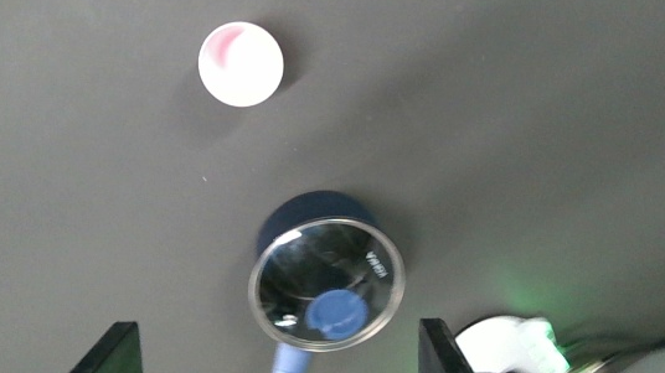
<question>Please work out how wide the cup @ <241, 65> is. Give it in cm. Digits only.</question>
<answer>7.8</answer>
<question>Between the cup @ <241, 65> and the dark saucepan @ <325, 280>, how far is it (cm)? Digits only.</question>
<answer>24.7</answer>
